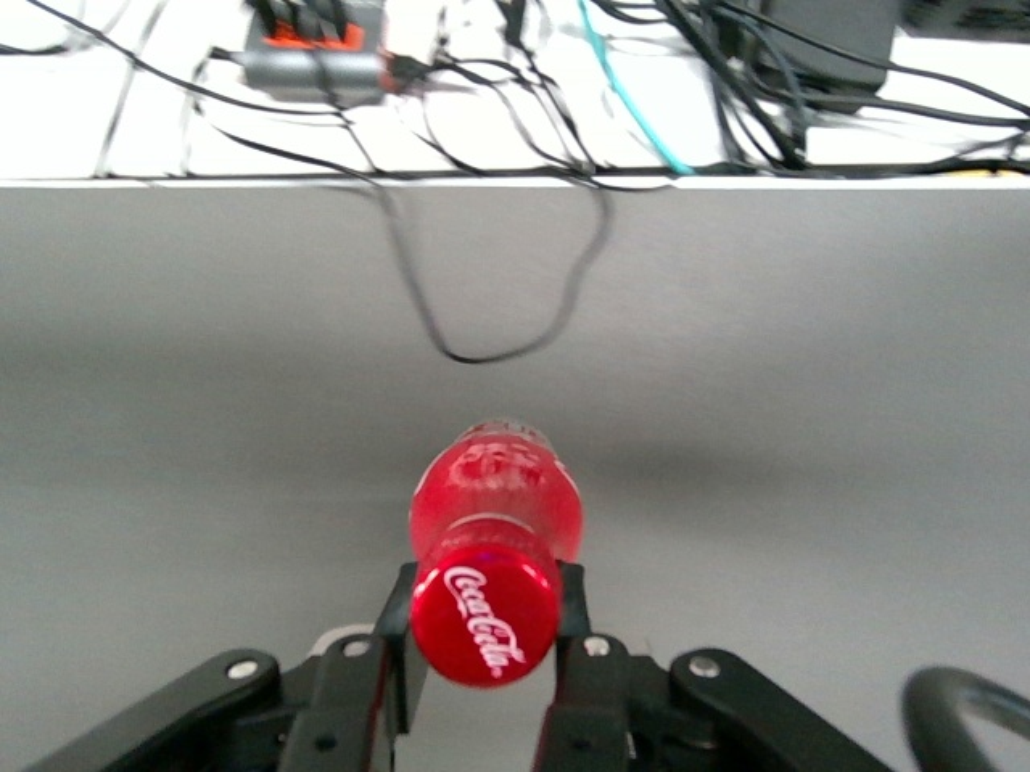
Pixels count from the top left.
A gripper closing on the red cap near 488,587 needs an opening of about 24 mm.
Looking through the camera, the red cap near 488,587 is about 103 mm away.
